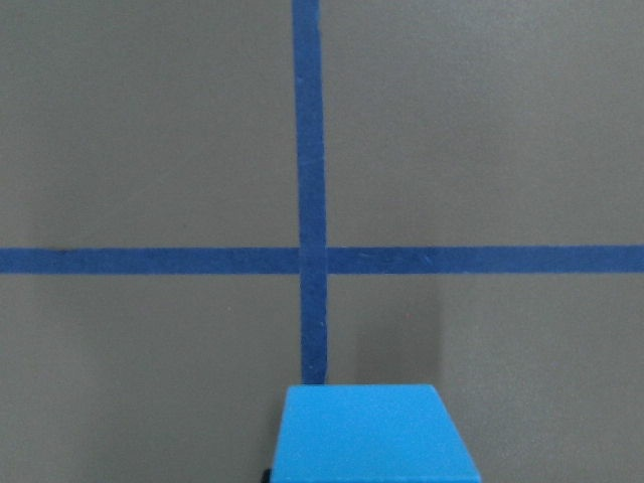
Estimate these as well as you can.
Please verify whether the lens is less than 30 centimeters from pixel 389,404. Yep.
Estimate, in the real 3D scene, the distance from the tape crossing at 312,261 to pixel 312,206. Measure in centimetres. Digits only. 2.0
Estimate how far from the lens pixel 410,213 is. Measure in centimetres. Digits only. 17.0
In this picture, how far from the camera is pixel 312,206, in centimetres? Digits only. 17.2
